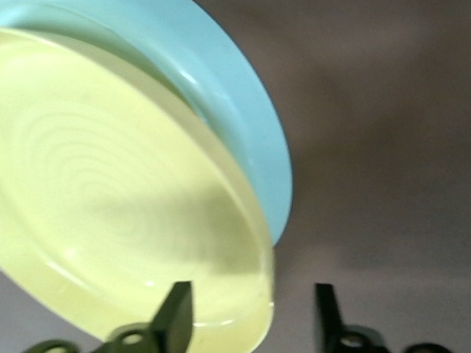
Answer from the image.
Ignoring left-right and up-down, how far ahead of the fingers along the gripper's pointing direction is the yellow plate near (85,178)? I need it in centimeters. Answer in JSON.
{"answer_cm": 3.2}
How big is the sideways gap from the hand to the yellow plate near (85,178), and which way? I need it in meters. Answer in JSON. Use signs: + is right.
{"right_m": -0.081}
